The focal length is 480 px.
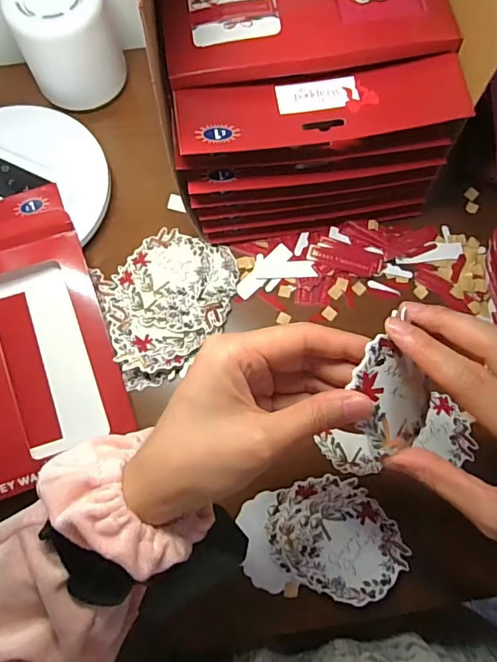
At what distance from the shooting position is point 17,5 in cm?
38.8

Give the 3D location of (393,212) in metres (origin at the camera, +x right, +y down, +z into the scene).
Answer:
(0.130, -0.106, 0.428)

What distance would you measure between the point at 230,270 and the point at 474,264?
213 mm

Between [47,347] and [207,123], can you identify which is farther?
[47,347]

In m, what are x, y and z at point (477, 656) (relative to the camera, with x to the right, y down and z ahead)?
(0.187, 0.266, 0.396)

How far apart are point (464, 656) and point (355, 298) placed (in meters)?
0.312

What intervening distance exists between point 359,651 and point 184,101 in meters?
0.405

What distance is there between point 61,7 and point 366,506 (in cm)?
46.4

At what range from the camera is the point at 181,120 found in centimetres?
31.4

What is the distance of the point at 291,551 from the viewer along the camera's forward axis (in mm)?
348

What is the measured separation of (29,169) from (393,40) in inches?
12.11

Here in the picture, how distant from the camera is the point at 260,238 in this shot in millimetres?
432

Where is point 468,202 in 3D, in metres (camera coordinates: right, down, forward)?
(0.204, -0.119, 0.445)

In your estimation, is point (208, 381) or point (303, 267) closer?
point (208, 381)

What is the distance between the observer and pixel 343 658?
1.146ft

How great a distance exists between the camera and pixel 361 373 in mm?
230

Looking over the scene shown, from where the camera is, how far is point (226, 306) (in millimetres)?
404

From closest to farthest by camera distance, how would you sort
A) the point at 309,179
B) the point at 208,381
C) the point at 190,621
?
the point at 208,381, the point at 309,179, the point at 190,621

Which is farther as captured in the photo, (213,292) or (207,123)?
(213,292)

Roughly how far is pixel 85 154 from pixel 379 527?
39.2 cm

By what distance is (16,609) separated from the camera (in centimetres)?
24.1

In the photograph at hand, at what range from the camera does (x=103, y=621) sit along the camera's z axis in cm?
24.3

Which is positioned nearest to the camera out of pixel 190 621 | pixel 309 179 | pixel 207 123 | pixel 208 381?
pixel 208 381
